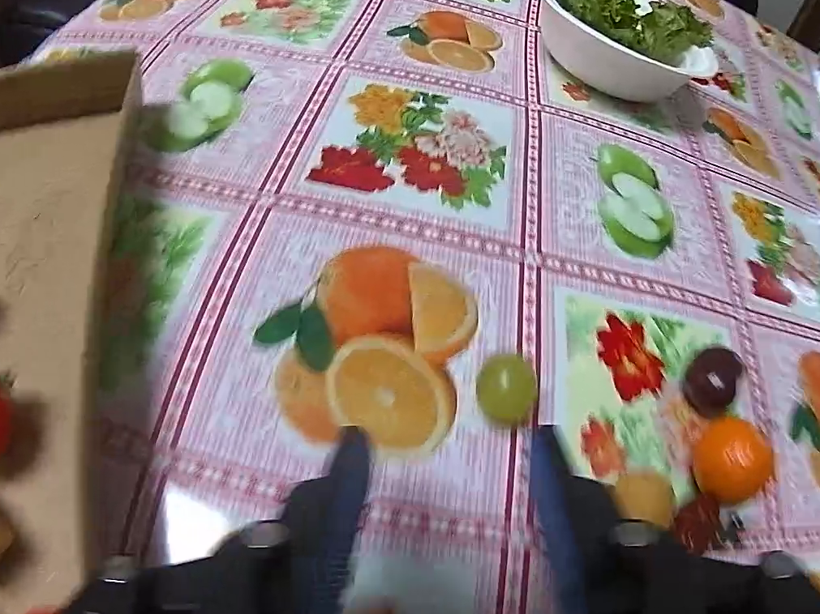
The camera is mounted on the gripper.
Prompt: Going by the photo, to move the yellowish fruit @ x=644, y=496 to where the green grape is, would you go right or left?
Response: Left

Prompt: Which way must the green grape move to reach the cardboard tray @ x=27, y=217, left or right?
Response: Left

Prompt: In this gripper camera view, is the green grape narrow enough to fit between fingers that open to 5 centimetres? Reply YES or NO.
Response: YES

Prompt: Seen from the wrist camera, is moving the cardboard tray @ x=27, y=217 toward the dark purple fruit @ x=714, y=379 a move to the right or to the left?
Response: Right

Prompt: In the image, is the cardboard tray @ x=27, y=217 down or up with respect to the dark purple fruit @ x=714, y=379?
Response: Up

